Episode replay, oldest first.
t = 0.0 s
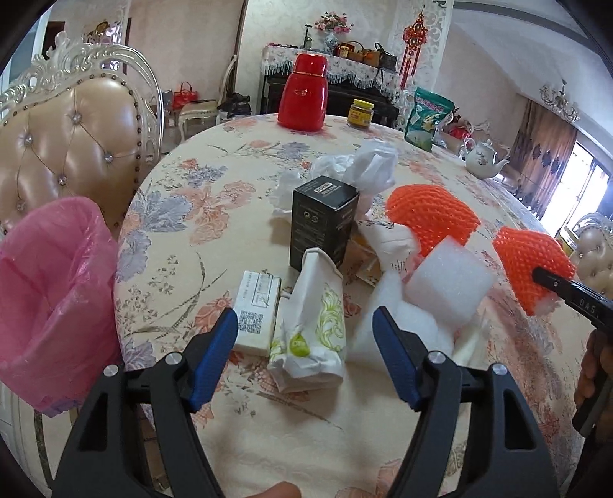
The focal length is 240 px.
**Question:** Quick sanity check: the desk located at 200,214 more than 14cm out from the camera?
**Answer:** yes

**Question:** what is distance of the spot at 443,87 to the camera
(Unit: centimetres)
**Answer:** 260.2cm

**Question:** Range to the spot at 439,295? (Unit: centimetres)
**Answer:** 16.8cm

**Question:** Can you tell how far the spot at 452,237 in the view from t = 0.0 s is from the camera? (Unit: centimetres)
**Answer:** 19.4cm

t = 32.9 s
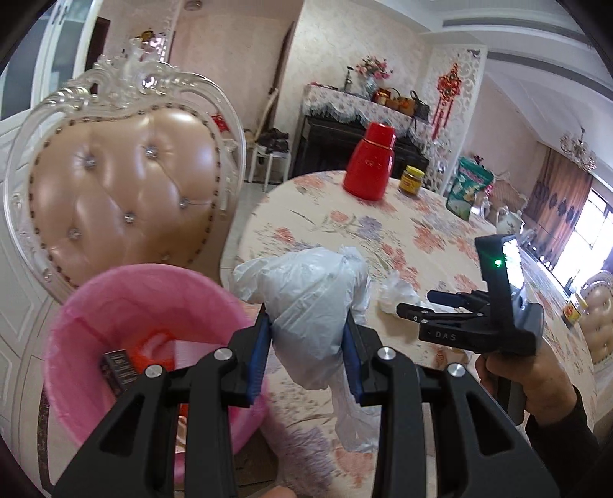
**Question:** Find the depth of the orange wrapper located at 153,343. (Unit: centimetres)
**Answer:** 27.1cm

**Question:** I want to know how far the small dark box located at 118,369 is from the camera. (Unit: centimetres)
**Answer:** 20.0cm

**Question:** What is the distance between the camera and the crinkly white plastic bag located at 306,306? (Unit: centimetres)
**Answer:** 9.9cm

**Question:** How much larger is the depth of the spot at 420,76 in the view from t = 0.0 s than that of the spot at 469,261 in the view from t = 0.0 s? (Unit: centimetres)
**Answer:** 162.8cm

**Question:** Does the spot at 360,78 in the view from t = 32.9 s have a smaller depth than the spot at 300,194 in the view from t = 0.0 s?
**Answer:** no

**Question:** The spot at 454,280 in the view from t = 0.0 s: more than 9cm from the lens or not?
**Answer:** yes

